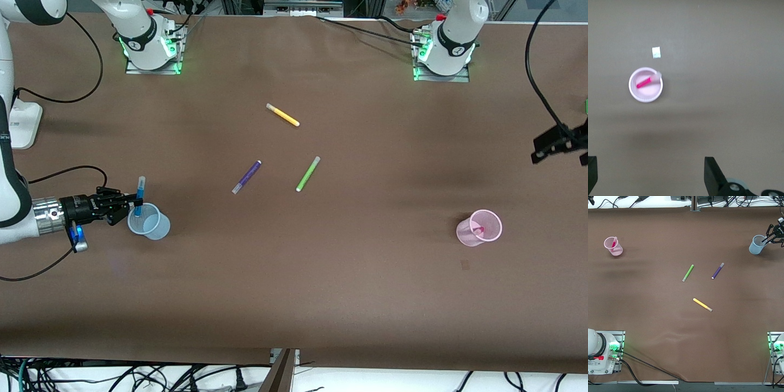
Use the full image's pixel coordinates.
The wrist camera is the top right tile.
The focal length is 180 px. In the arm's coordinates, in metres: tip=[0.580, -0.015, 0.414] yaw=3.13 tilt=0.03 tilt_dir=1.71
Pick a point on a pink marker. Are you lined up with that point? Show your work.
Pink marker: at (643, 82)
Going straight down, the gripper lands at: (659, 96)
Offset right in the image ~ -0.045 m
Offset up in the image ~ 0.048 m
Image right, in the arm's axes = (cos(yaw), sin(yaw)) = (cos(3.13), sin(3.13)) = (-1.000, 0.012)
Image up, in the arm's axes = (-sin(yaw), cos(yaw)) = (-0.012, -1.000)
Move = offset right * image right + offset up * image up = -0.045 * (-1.000, 0.012) + 0.048 * (-0.012, -1.000) = (0.044, -0.049) m
New position = tip + move = (0.580, -0.015) + (0.044, -0.049) = (0.624, -0.064) m
Distance to move = sqrt(0.044**2 + (-0.049)**2) = 0.066 m
Lined up (within 0.02 m)? 0.066 >= 0.02, so no
